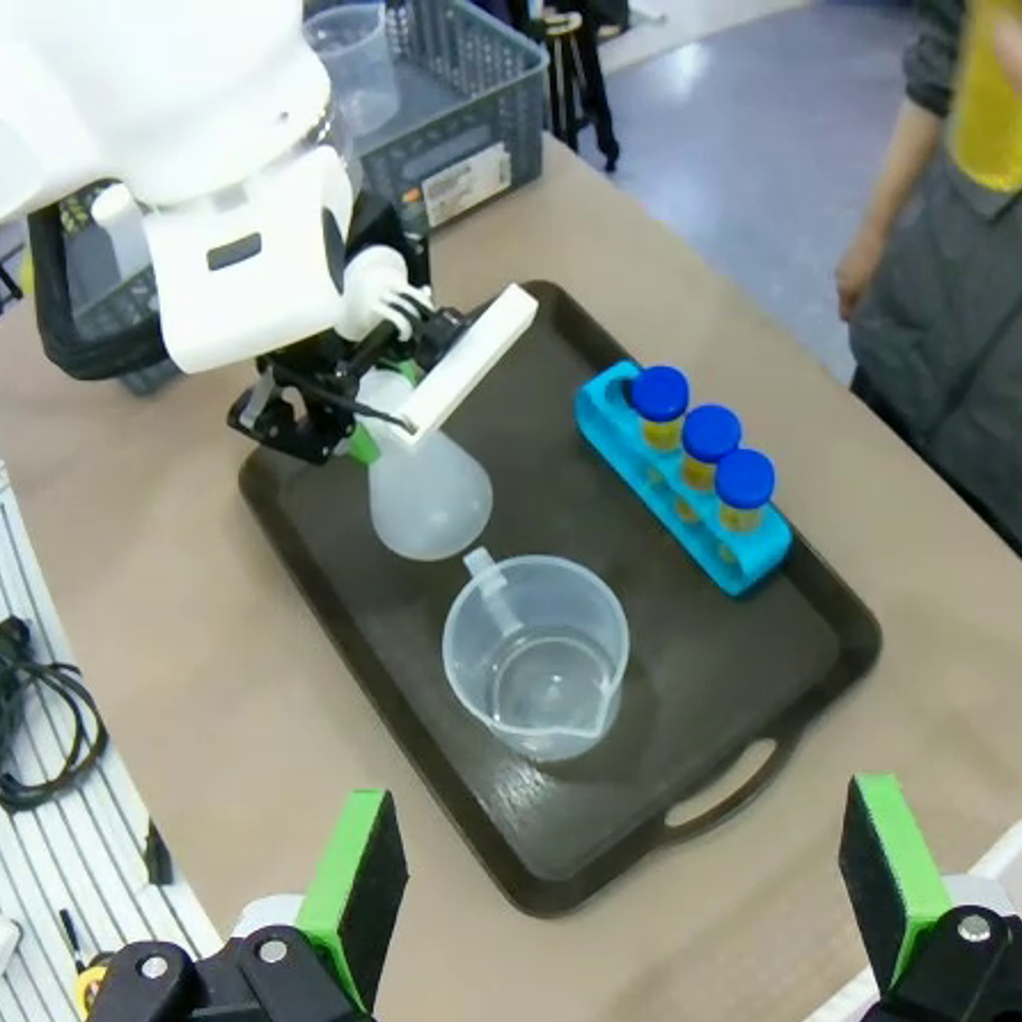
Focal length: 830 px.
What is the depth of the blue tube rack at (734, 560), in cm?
54.7
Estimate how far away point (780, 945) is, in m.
0.465
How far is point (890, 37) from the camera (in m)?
2.255
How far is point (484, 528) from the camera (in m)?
0.570
